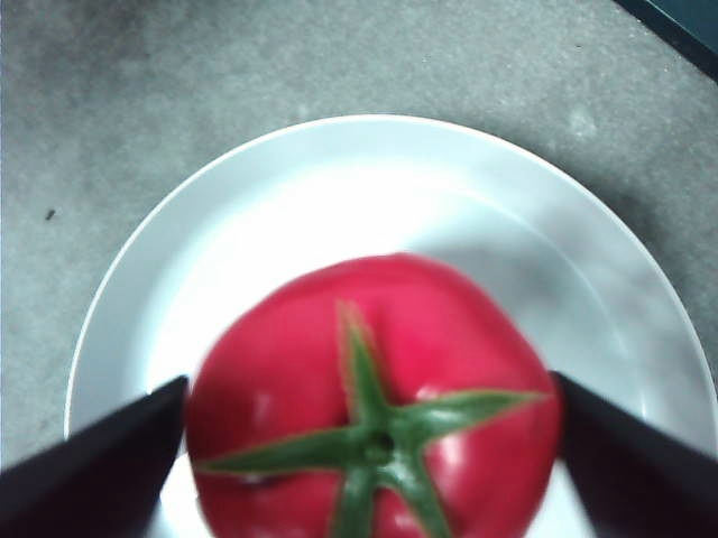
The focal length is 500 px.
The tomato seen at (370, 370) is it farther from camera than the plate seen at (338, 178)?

No

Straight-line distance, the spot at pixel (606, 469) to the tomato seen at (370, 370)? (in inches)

Roughly 1.9 in.

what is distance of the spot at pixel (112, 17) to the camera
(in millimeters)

It's 192 mm away.

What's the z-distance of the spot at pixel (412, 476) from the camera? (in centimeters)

8.8 cm, roughly.

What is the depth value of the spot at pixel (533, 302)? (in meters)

I'd say 0.147 m.

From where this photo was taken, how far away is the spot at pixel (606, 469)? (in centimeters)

9.6 cm or so.

